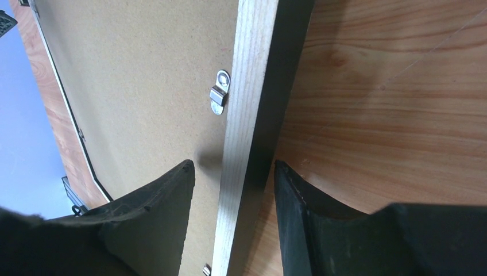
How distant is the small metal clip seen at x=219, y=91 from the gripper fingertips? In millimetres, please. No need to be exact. 45 millimeters
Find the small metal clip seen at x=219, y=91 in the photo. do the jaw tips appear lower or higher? lower
